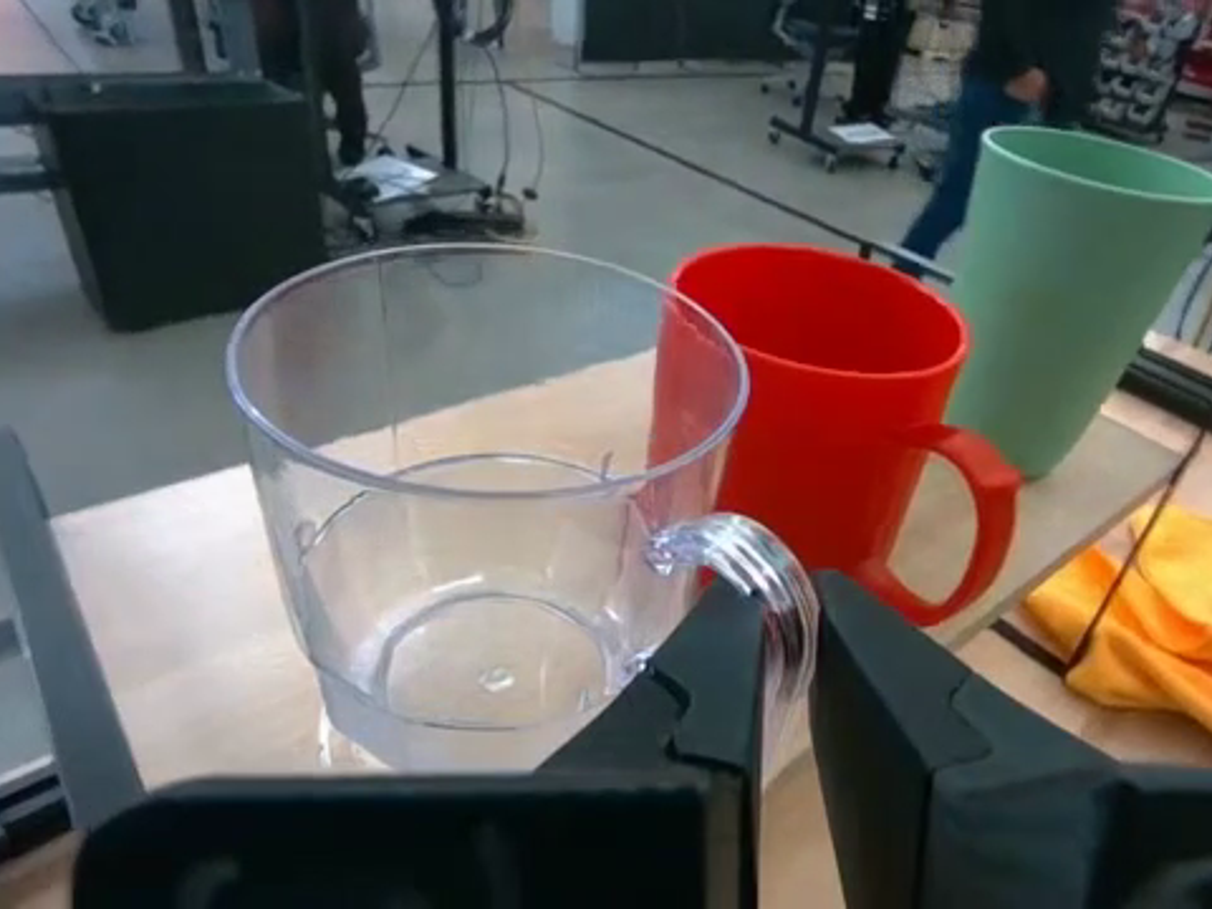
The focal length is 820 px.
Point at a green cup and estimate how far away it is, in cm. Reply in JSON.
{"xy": [1092, 213], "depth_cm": 26.2}
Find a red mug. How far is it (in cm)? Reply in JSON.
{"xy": [852, 337], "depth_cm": 25.8}
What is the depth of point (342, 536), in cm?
11.6
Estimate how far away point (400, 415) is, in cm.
15.3
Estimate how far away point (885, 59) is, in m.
4.052
